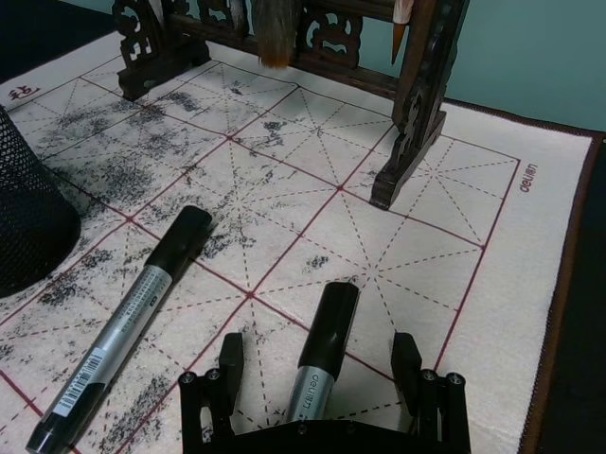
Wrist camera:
### Is the separation between pixel x=205, y=179 and the camera under 5.1 inches? (Y/N)
N.

### Given pixel x=240, y=390 and pixel x=369, y=273, return the one closer to the camera.
Pixel x=240, y=390.

### Say the depth of pixel x=141, y=234.
Around 9.1 inches.

### What's the distance to pixel x=307, y=182 from the camera position?
Around 10.2 inches.

### Range to pixel x=446, y=305?
Around 7.7 inches.

### what is distance of pixel x=593, y=358 to the camera
Around 6.8 inches.

